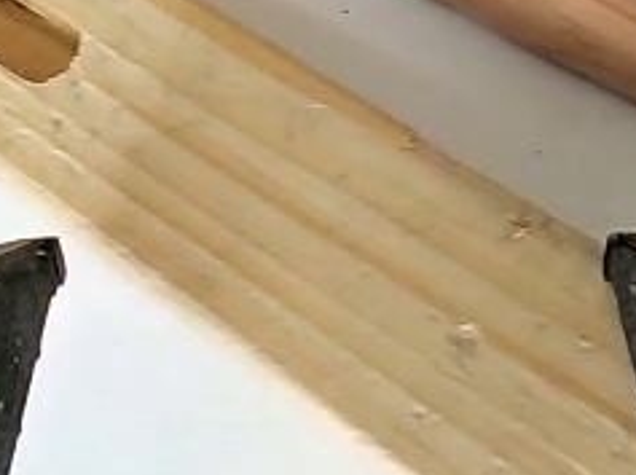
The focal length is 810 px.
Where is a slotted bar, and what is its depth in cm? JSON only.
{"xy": [229, 183], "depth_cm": 10.6}
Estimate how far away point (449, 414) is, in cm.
9.5
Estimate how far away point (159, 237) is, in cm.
10.5
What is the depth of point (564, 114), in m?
0.13
